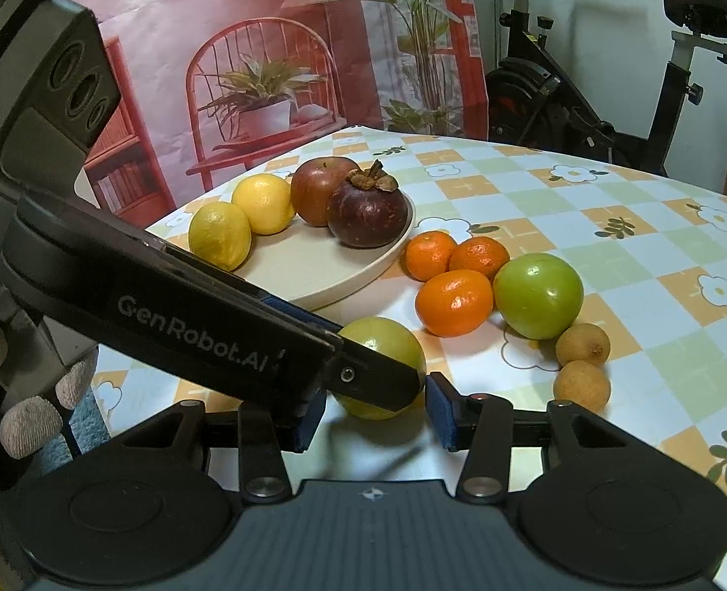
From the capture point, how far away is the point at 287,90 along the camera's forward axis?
85.4cm

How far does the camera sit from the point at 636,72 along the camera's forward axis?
782 mm

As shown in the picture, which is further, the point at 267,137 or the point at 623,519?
the point at 267,137

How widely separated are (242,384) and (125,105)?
973mm

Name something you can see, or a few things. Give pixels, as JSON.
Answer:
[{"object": "plate", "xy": [326, 280]}, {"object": "exercise bike", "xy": [599, 122]}]

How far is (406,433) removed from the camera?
160 millimetres

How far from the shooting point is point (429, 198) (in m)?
0.349

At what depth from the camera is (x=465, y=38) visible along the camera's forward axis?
92.3 centimetres

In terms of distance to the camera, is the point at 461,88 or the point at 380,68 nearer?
the point at 380,68

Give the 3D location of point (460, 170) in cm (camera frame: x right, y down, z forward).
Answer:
(11.0, -14.3, 39.6)

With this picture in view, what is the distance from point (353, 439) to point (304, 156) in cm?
49.3

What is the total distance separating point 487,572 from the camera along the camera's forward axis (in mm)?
37

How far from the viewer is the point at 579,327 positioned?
0.516 feet

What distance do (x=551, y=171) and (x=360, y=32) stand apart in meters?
0.781

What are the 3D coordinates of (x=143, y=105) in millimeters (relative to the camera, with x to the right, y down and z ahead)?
(-557, -473, 717)

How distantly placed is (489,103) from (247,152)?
0.864 m

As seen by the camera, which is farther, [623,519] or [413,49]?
[413,49]

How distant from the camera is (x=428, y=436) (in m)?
0.157
